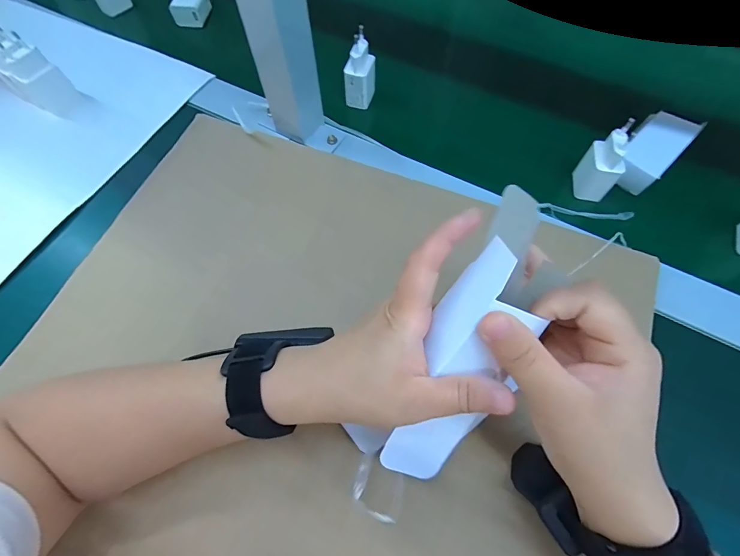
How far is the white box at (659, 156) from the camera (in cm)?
39.2
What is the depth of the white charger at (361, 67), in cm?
42.1
